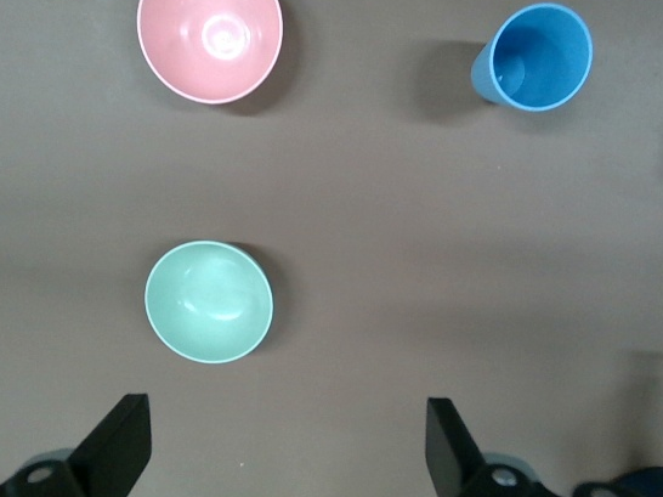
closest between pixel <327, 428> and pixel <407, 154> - Pixel <407, 154>.
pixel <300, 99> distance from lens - 49 cm.
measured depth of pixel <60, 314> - 56 cm.
